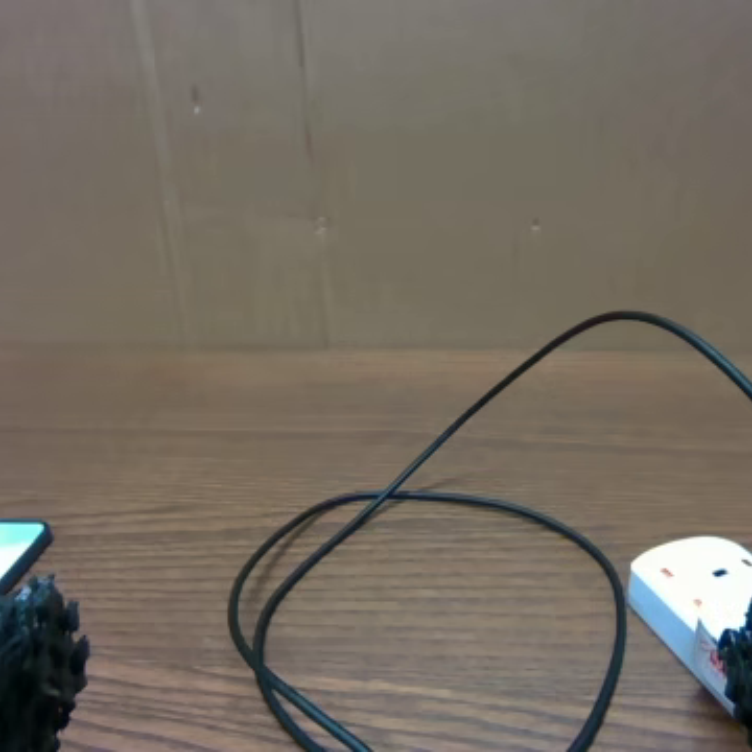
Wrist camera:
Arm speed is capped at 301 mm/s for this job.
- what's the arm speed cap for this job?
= The arm speed cap is 301 mm/s.
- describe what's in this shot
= A black cable lies on a wood-grain surface in front of a plain brownish panel, with a white power socket block at the right, part of a lit-screen device at the left and dark textured gripper tips at the lower edges.
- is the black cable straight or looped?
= Looped, crossing over itself
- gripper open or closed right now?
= It's open, with the two dark fingertips far apart at either side of the view.
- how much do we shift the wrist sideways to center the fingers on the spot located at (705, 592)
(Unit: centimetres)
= right: 13.2
